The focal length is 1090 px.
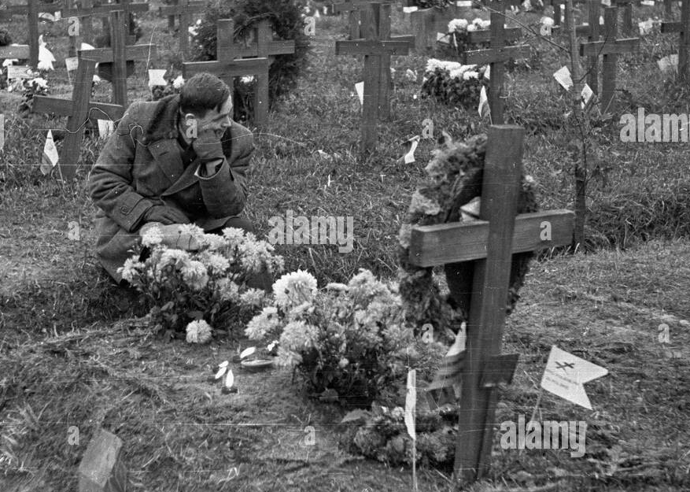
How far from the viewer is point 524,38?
1452 cm

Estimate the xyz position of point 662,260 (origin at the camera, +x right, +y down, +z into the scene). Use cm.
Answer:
(191, 9, 663)

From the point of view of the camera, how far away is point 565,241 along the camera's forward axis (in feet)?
11.9

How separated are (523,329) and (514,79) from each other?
8499mm

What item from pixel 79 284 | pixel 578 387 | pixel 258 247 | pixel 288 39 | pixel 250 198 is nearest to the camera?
pixel 578 387

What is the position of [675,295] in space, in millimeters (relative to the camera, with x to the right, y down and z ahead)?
(1753, 264, 5839)

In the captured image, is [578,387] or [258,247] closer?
[578,387]

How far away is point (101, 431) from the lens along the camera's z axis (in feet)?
13.2

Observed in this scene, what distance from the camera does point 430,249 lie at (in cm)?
323

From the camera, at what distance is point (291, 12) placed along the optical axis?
10.7m

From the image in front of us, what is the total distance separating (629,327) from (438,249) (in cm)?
232

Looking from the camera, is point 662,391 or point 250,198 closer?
point 662,391

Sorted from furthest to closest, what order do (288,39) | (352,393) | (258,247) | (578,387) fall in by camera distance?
(288,39), (258,247), (352,393), (578,387)

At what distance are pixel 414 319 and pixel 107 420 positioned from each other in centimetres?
139

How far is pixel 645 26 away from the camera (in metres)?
18.9

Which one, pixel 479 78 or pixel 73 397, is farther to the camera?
pixel 479 78

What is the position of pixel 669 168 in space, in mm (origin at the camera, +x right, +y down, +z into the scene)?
(2646, -627, 8985)

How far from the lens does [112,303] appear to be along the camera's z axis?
6.09 meters

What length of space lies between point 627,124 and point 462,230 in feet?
23.4

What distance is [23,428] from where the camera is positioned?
14.8 ft

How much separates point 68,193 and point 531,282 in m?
3.70

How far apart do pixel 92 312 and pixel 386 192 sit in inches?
114

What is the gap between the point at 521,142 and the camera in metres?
3.34
